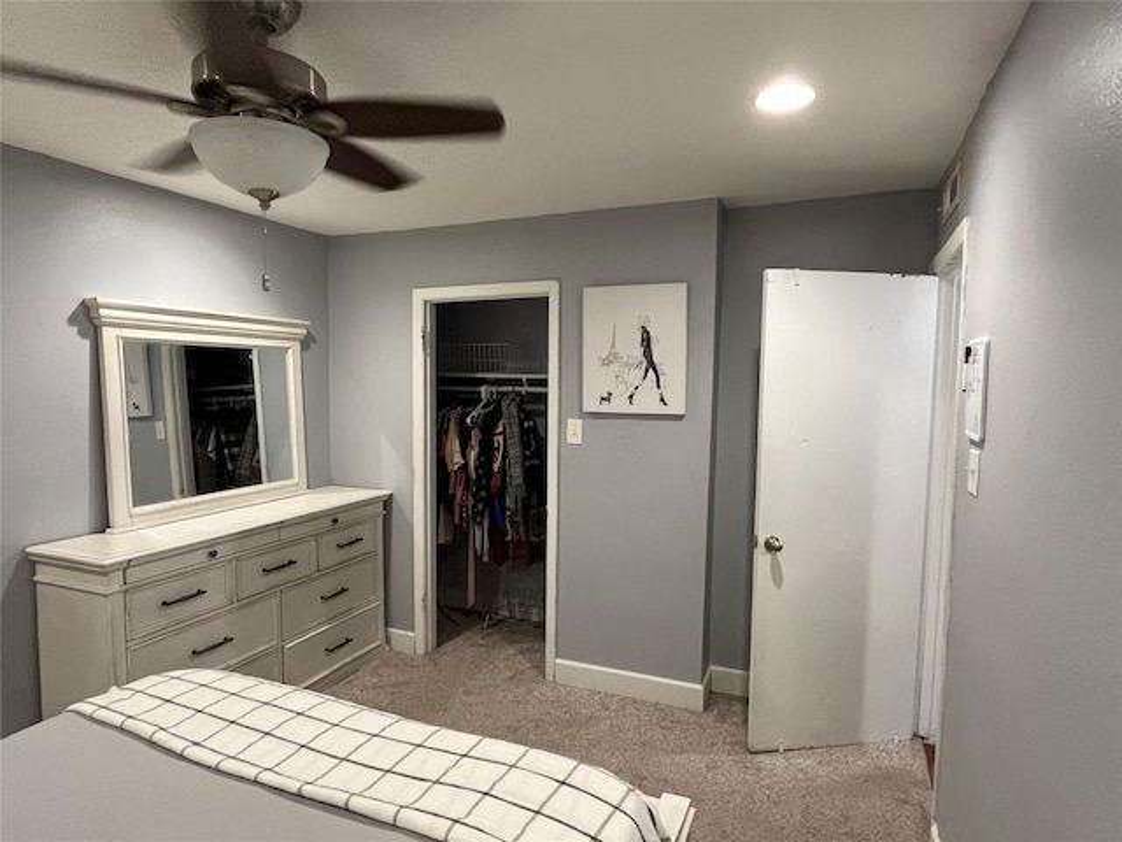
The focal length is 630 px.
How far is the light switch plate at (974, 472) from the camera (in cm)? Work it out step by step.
Endpoints: (974, 446), (971, 496)
Physical size: about 13.3 cm
Apparent size = sqrt((974 - 971)^2 + (496 - 446)^2) = 50 px
Distance from the camera = focal length * physical size / apparent size = 630 * 13.3 / 50 = 167.6 cm
